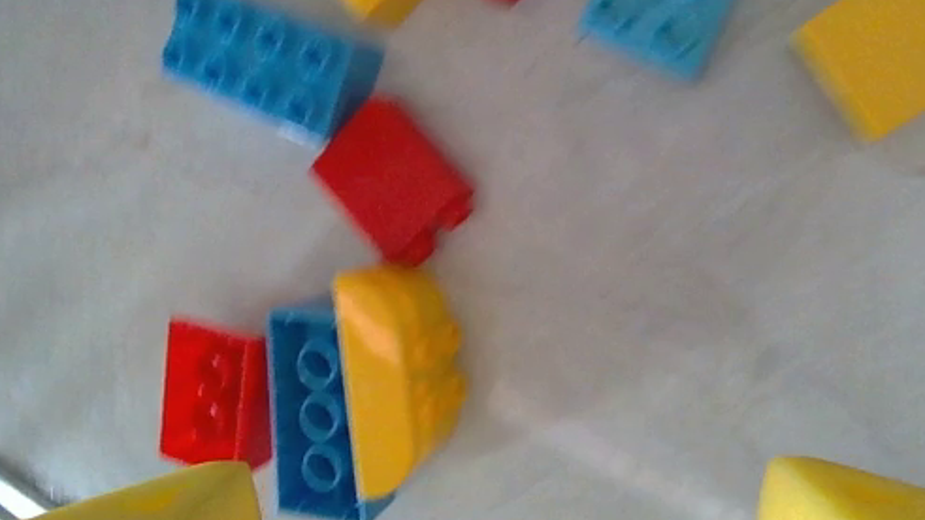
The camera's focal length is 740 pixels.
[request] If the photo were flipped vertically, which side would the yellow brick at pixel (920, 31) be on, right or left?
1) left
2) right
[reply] 2
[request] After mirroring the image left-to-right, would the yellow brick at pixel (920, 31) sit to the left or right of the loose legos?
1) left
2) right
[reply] 1
